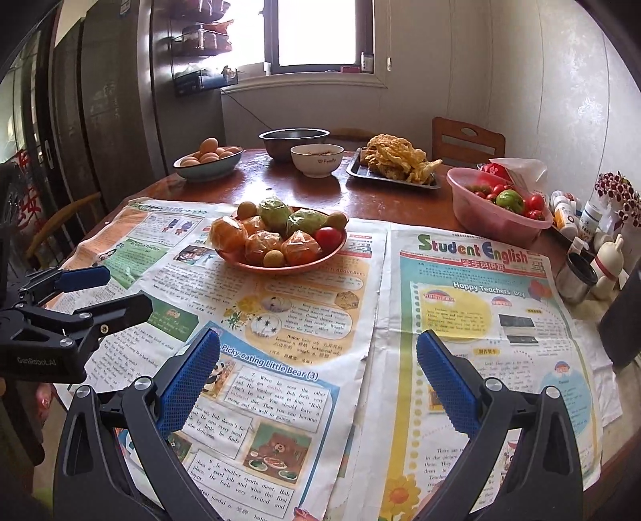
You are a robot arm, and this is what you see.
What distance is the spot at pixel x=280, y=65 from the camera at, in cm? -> About 105.4 centimeters.
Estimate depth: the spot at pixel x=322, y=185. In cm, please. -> 47.2 centimeters from the camera.
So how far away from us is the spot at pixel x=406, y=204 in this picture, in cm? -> 41.0 centimeters or so.
